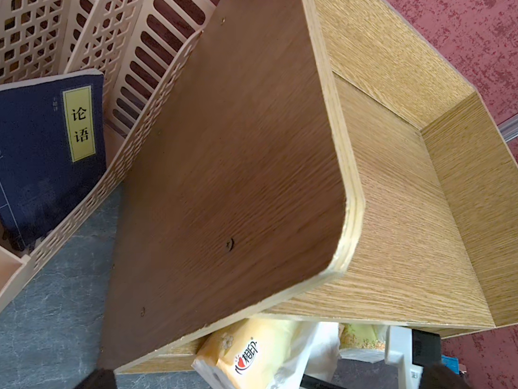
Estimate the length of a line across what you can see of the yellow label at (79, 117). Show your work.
Real span: about 8.5 cm
Endpoints: (76, 88), (84, 158)
Span in pixels = sqrt((84 - 76)^2 + (158 - 88)^2) = 70 px
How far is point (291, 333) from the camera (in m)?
0.284
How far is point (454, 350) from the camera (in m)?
0.791
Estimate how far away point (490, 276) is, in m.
0.345
